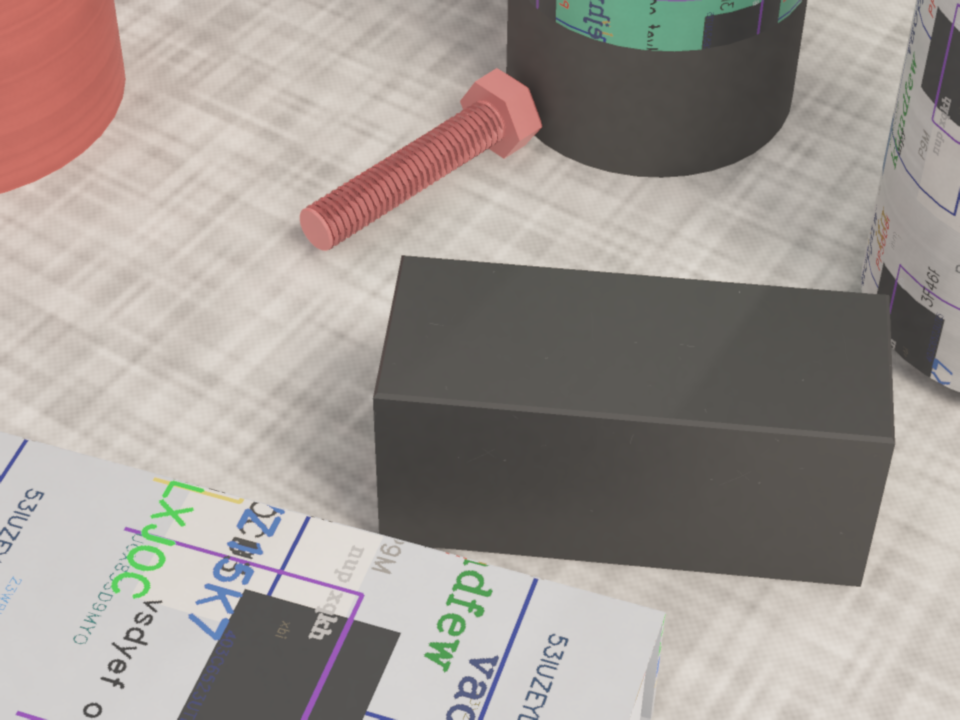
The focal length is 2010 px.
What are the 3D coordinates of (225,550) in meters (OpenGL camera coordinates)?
(-0.048, -0.036, -0.380)

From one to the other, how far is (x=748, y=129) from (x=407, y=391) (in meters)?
0.153

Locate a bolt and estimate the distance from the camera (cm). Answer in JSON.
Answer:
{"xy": [427, 159], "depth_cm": 49.0}

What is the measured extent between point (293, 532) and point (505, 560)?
0.058 meters

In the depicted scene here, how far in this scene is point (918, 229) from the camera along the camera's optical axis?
1.414ft

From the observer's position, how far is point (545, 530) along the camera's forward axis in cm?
41.5

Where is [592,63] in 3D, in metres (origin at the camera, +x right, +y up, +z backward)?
(0.027, 0.072, -0.486)

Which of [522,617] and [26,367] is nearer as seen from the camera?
[522,617]

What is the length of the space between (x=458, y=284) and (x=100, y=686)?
0.365 feet

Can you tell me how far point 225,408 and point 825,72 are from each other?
7.60 inches

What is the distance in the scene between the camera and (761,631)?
0.410 meters

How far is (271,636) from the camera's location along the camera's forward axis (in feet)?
1.201

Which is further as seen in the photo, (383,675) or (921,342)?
(921,342)

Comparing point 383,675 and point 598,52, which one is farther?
point 598,52

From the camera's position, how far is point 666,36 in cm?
47.4

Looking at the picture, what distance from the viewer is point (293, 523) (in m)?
0.384

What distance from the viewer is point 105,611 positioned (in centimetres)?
37.0

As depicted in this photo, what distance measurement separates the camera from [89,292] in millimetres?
476
